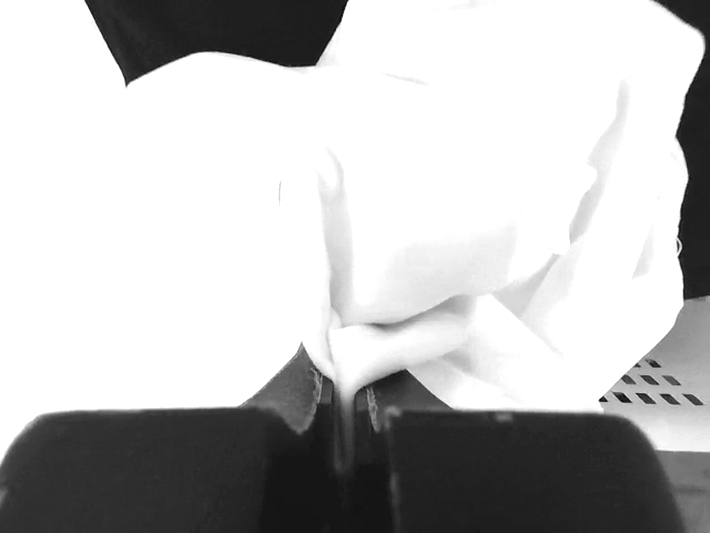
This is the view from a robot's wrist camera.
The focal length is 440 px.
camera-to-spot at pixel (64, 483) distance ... 3.1 centimetres.
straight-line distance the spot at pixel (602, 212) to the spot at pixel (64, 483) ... 16.1 centimetres.
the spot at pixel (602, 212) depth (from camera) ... 14.7 centimetres.
